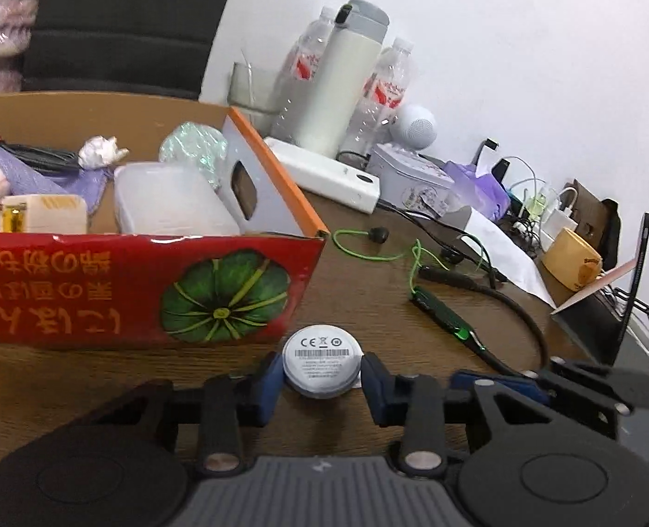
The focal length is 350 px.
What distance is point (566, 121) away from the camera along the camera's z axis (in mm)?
659

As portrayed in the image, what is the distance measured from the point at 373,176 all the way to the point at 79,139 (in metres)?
0.330

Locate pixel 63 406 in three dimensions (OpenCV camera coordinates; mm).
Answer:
(-111, 60, 106)

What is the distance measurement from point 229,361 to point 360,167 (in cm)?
41.6

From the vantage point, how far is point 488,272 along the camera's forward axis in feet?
1.198

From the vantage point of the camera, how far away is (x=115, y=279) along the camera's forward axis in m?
0.112

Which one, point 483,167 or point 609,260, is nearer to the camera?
point 483,167

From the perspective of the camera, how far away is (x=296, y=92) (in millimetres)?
441

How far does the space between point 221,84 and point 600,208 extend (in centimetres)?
114.0

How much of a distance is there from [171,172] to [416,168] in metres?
0.292

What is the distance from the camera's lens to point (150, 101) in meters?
0.259

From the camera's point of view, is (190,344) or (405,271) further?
(405,271)

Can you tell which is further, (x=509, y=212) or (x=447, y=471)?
(x=509, y=212)

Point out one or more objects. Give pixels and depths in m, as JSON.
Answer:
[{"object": "red cardboard box", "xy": [140, 285], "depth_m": 0.119}, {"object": "round white puck", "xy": [321, 365], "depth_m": 0.159}, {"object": "table", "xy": [49, 382], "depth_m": 0.110}]

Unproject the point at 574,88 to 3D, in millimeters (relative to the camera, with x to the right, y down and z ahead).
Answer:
(609, -435, 599)

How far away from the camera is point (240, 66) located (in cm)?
38.5

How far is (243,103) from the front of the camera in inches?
15.70

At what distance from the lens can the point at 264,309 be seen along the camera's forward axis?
158 millimetres
